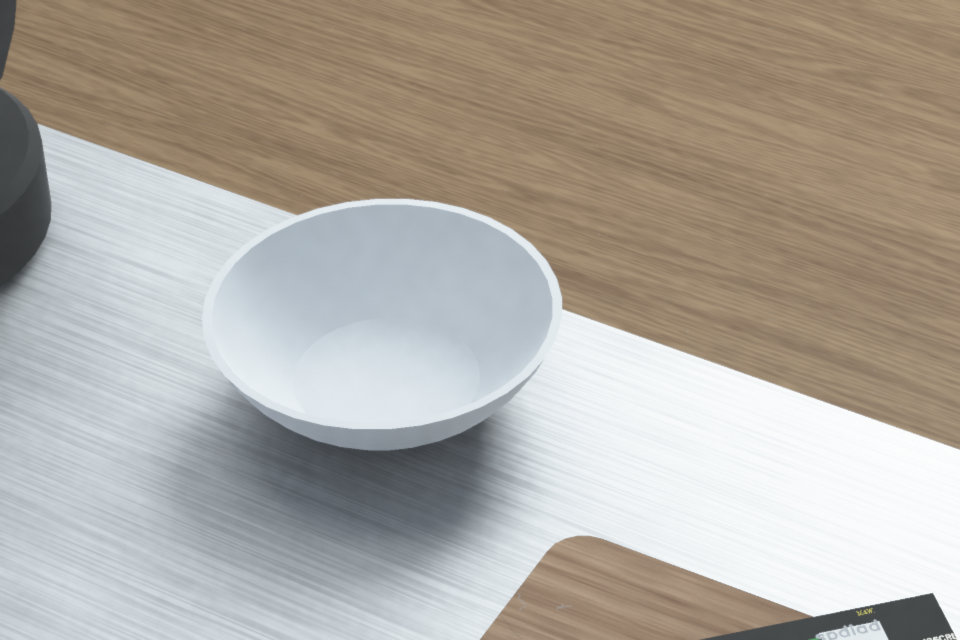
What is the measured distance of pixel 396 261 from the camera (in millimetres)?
951

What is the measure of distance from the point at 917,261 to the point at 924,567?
48.74 inches

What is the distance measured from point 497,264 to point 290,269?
68 mm

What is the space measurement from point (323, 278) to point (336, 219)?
0.065 ft

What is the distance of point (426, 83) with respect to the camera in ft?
7.43

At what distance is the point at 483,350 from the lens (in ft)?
3.06

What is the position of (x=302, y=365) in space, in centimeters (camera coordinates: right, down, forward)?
(-5.7, 1.5, 93.1)

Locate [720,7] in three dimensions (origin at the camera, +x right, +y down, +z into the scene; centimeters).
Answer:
(19.5, -25.4, 233.5)

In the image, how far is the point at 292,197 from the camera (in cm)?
215.5

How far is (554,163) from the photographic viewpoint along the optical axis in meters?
2.18

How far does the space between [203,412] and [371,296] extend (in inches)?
2.79

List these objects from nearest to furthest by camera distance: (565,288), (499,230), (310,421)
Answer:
(310,421) < (499,230) < (565,288)

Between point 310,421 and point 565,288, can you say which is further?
point 565,288

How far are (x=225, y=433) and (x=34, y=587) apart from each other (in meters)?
0.09

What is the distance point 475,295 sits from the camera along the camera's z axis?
942 millimetres

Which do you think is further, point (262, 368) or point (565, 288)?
point (565, 288)

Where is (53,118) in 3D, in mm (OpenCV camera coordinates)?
(-332, -157, 2240)

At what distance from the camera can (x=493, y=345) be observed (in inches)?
36.62

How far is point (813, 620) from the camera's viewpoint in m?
0.79

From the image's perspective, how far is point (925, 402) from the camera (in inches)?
77.22

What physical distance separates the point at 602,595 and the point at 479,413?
68 millimetres

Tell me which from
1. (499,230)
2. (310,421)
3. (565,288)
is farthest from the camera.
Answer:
(565,288)
